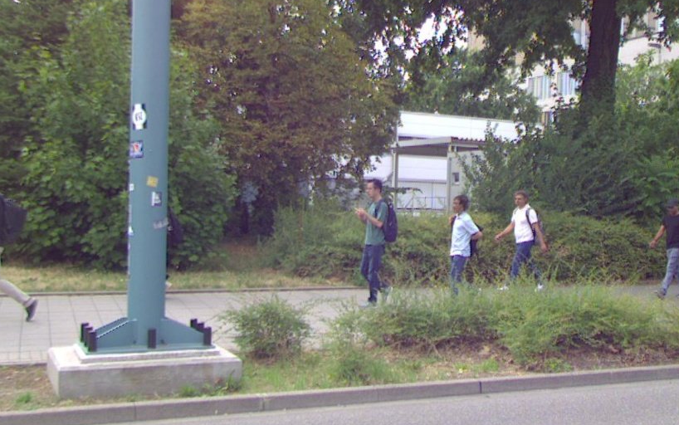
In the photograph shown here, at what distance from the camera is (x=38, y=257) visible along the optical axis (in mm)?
15885

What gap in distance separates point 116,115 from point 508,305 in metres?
9.09

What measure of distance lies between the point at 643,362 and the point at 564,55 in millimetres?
18370

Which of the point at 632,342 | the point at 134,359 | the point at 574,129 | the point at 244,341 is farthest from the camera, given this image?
the point at 574,129

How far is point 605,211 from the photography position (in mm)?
16517

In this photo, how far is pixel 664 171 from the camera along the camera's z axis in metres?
16.2

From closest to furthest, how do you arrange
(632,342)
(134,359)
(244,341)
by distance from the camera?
(134,359) < (244,341) < (632,342)

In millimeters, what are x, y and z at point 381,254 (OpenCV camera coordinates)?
(615, 580, 11708)

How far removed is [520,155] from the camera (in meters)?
16.1

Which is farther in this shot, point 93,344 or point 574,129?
point 574,129

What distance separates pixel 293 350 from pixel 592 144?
40.1ft

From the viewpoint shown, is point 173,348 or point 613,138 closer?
point 173,348

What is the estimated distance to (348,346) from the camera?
7.59m

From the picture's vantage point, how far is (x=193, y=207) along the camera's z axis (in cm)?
1645

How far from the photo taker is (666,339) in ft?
29.6

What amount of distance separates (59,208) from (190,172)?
126 inches

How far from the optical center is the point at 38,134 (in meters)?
16.3

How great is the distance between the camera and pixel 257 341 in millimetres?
8186

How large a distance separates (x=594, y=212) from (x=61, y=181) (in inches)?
405

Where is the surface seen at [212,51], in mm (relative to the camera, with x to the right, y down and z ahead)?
(-3623, -4466, 24039)

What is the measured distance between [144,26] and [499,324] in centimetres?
440

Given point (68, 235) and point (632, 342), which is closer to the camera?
point (632, 342)

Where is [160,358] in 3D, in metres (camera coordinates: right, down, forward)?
(-1.48, 1.17, 6.94)
